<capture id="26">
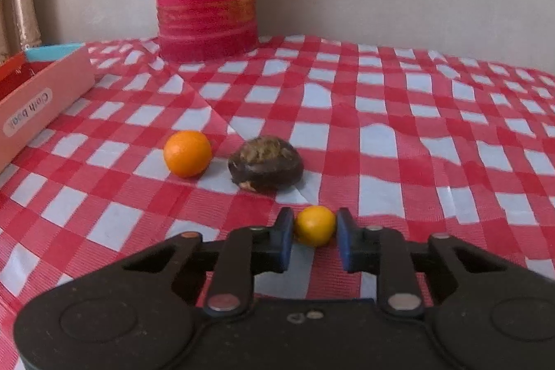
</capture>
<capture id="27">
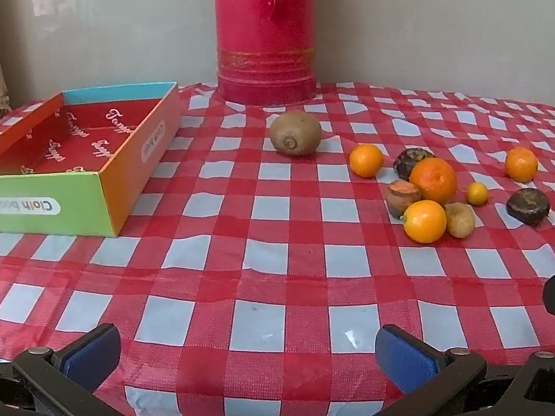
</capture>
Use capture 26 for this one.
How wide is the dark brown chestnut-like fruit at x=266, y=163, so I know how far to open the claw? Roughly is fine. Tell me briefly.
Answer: Probably around 5 centimeters.
